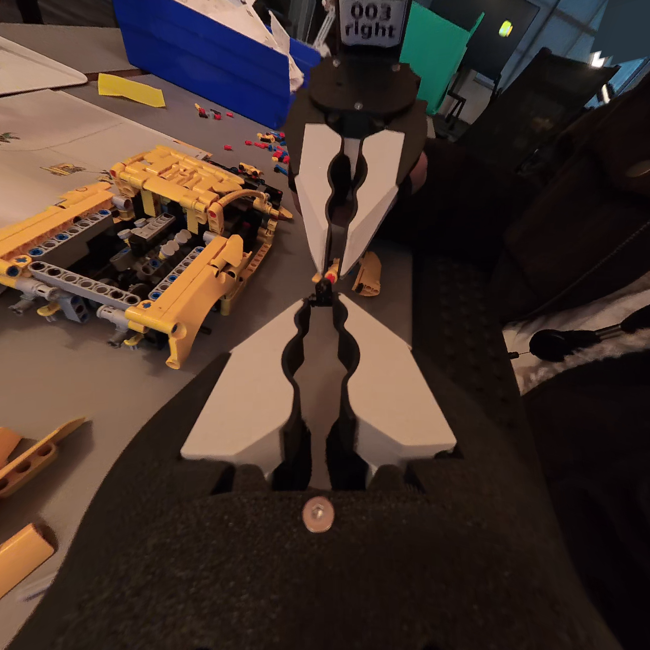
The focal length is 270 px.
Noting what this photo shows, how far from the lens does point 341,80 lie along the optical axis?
0.596 feet

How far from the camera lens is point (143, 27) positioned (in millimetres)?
417

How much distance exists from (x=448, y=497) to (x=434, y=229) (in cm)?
32.1

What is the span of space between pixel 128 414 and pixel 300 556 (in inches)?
5.89

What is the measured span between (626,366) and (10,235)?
0.384 meters

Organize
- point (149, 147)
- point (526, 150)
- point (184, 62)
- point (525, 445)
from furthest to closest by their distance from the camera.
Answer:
point (526, 150), point (184, 62), point (149, 147), point (525, 445)

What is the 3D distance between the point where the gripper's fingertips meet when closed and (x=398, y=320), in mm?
144

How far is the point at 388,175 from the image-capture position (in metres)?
0.165

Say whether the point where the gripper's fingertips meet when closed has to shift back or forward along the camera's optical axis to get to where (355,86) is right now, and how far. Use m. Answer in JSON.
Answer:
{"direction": "forward", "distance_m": 0.027}

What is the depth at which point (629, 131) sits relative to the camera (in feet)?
0.680

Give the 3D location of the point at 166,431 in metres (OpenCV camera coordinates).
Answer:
(-0.040, 0.027, 0.068)

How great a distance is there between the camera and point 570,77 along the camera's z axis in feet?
3.016

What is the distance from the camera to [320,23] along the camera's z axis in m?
2.398

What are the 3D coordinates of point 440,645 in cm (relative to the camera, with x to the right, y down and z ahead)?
(1.6, 4.3, 3.7)

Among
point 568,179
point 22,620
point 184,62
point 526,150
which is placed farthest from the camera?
point 526,150

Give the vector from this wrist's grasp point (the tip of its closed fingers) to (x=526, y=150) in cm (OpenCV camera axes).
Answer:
(69.6, -58.7, 78.9)

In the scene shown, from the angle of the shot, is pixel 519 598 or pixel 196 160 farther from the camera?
pixel 196 160

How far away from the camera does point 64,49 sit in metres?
0.414

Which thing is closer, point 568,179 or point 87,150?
point 568,179

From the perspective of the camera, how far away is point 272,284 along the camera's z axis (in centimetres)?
25.0

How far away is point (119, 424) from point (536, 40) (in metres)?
7.410

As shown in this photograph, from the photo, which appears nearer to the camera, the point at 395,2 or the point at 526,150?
the point at 395,2

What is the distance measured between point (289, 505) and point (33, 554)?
134mm

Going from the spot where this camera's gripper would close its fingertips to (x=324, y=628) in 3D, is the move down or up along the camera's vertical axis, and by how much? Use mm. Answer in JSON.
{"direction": "down", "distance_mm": 57}

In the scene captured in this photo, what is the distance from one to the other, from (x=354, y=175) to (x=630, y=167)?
209 mm

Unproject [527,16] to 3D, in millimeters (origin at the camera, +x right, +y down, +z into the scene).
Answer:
(2910, -4429, 3910)

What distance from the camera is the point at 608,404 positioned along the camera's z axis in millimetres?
189
